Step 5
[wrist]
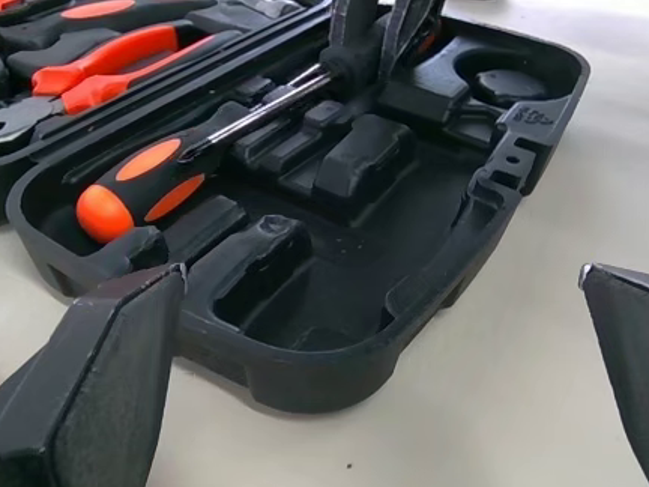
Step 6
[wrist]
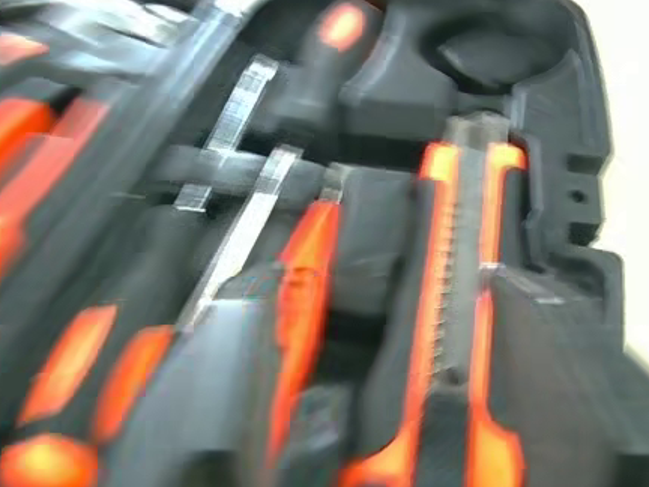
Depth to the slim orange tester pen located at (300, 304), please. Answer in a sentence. Looking through the camera, the slim orange tester pen located at (300, 304) is about 5.9 inches away.
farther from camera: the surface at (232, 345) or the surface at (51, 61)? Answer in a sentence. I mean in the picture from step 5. Of the surface at (232, 345) and the surface at (51, 61), the camera is farther from the surface at (51, 61).
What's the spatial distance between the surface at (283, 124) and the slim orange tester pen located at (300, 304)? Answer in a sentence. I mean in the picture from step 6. Measured in 3D, the distance from the surface at (283, 124) to the slim orange tester pen located at (300, 304) is 3.1 inches.
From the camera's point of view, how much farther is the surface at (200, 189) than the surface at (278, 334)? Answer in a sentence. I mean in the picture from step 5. The camera's distance to the surface at (200, 189) is greater than its distance to the surface at (278, 334) by 1.8 inches.
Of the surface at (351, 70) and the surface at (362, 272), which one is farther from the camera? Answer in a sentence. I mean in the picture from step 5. Of the surface at (362, 272) and the surface at (351, 70), the more distant from the viewpoint is the surface at (351, 70).
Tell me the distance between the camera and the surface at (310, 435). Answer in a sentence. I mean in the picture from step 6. The surface at (310, 435) has a depth from the camera of 5.0 inches.
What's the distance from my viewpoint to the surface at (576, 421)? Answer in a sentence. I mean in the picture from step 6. The distance from the camera to the surface at (576, 421) comes out to 2.7 inches.
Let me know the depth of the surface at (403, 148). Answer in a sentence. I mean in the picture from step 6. The estimated depth of the surface at (403, 148) from the camera is 8.0 inches.
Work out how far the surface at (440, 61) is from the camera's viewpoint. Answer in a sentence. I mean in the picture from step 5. The distance from the camera to the surface at (440, 61) comes out to 11.3 inches.
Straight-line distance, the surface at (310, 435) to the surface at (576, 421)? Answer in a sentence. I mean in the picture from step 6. The surface at (576, 421) lies at a distance from the surface at (310, 435) of about 2.7 inches.
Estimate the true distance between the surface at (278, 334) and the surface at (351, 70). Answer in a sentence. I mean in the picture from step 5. A straight line from the surface at (278, 334) to the surface at (351, 70) would be 5.4 inches long.
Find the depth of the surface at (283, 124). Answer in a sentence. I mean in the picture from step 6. The distance between the lens and the surface at (283, 124) is 8.1 inches.
